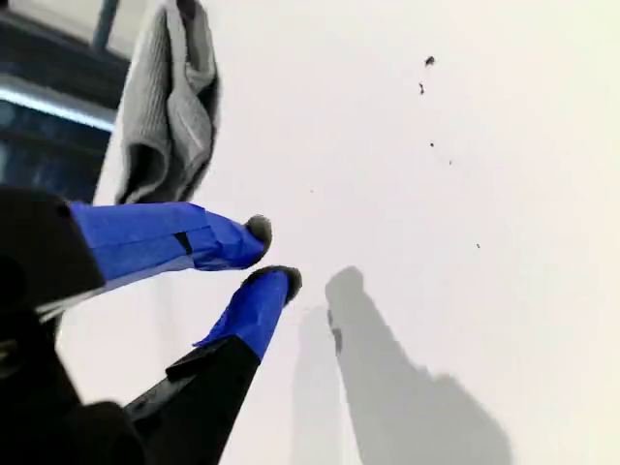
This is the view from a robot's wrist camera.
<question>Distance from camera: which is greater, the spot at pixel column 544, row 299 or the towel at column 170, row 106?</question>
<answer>towel at column 170, row 106</answer>
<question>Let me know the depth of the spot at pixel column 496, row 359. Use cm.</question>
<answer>10.0</answer>
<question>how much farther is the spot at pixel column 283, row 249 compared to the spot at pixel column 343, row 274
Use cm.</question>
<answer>3.3</answer>
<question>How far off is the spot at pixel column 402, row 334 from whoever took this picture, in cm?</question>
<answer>12.3</answer>
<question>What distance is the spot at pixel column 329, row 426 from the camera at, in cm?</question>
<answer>13.9</answer>
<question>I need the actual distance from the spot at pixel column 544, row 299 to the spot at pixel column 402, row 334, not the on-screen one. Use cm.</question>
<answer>4.1</answer>
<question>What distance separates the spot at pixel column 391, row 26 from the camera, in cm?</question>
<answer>15.4</answer>
